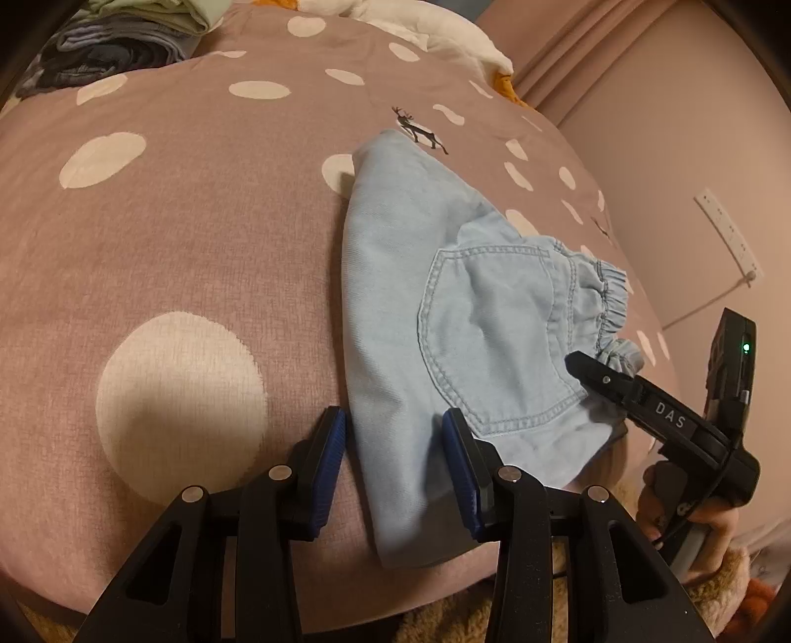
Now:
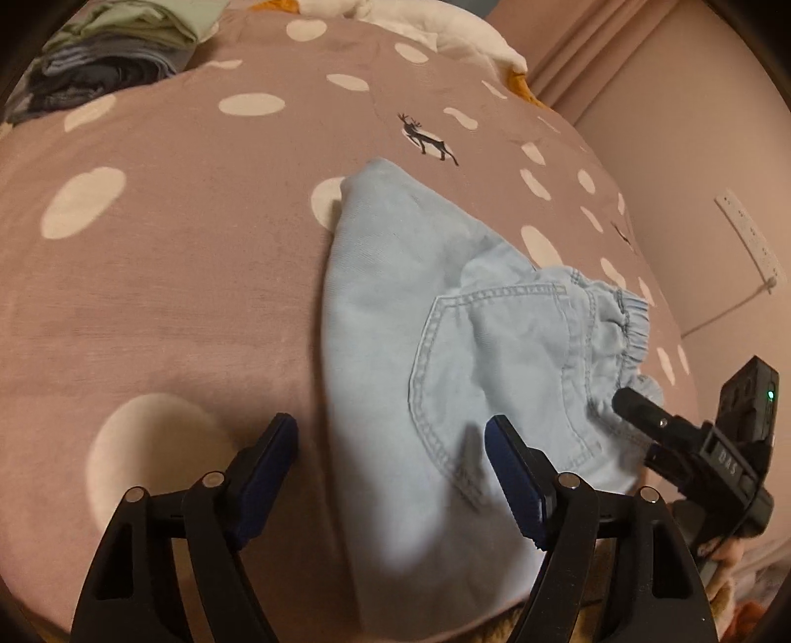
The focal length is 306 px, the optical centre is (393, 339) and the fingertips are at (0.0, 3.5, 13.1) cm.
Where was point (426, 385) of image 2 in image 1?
[431, 322]
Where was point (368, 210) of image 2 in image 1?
[383, 170]
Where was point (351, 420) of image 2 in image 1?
[369, 340]
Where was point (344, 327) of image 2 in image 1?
[363, 263]
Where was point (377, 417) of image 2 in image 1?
[391, 341]
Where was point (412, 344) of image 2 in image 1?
[420, 284]
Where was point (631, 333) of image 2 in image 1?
[609, 299]
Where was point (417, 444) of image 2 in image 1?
[424, 370]
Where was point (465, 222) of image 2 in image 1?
[464, 189]
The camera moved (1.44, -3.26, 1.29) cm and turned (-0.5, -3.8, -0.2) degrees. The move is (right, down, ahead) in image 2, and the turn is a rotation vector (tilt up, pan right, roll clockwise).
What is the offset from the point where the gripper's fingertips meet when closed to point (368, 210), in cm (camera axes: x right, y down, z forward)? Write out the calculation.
Match in image 1: (383, 170)
Lens distortion: too large to triangulate
Depth by eye ≈ 14.0 cm
Right of the camera ≈ -1.3 cm
Down from the camera ≈ -6.3 cm
Offset = (right, down, depth) - fingertips = (-1.3, -6.3, 14.0) - (0.0, 3.5, 13.1) = (-1.3, -9.8, 0.9) cm
Between the fingers? no
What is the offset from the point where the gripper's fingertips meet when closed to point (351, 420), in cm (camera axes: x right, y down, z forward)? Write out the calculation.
Match in image 1: (369, 340)
Lens distortion: small
Corrected for the turn = (369, 340) rotated by (0.5, 3.8, 0.2) degrees = (389, 337)
Parallax in y = 337 - 420 = -83 px
Pixels from centre = 337 - 339 = -2 px
Depth = (focal length × move down - pixels from centre × move ahead) / parallax = (306 × (-3.26) - (-2) × 1.29) / (-83) = (-997.56 - (-2.58)) / (-83) = -994.98 / (-83) = 12.0 cm
Right of the camera = (x - centre x) × depth / focal length = (351 - 393) × 12.0 / 306 = -1.6 cm
Down from the camera = (y - centre y) × depth / focal length = (420 - 339) × 12.0 / 306 = 3.2 cm
Offset = (right, down, depth) - fingertips = (-1.6, 3.2, 12.0) - (0.0, 3.5, 13.1) = (-1.6, -0.3, -1.1) cm
Between the fingers? yes
